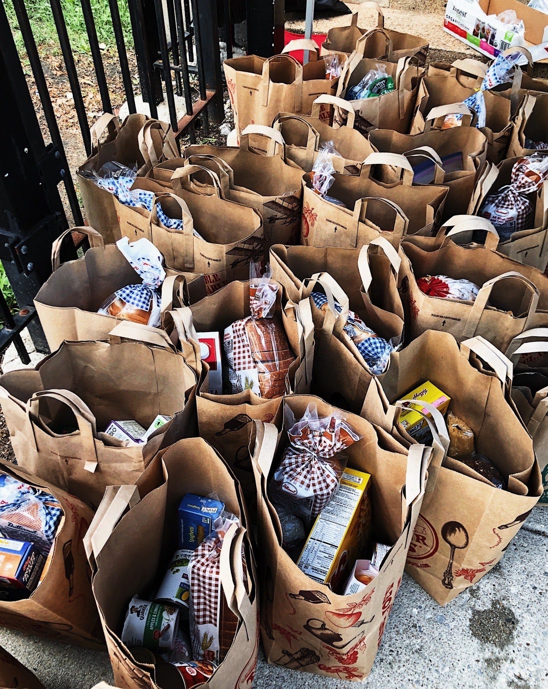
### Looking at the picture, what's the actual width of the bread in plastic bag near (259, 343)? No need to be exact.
Looks like 11 cm.

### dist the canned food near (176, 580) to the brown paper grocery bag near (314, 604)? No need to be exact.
approx 22 cm

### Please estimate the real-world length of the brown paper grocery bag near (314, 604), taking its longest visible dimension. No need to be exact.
That's around 38 cm.

